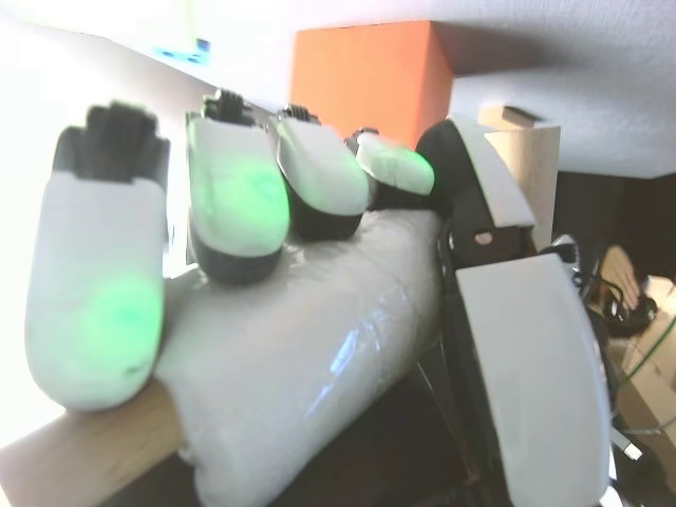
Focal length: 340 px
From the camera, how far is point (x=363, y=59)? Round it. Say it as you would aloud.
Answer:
Twenty-one centimetres.
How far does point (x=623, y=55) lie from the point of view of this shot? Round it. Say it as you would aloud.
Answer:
Twenty centimetres.
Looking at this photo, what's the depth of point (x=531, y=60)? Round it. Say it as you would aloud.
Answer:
Twenty-two centimetres.
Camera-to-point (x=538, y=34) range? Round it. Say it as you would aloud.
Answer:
Nineteen centimetres.
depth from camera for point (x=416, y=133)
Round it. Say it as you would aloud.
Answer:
Twenty centimetres.
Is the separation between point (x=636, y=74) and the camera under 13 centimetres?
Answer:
No.
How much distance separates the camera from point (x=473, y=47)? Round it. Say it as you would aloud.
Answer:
Twenty-two centimetres.
